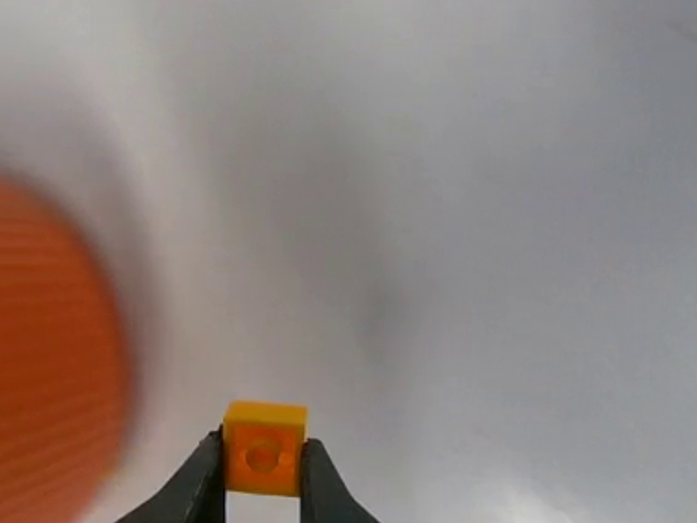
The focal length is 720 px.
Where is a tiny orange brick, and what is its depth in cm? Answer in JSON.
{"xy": [264, 435], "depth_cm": 14.3}
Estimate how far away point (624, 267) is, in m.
0.197
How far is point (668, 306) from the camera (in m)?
0.195
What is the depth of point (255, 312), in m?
0.237
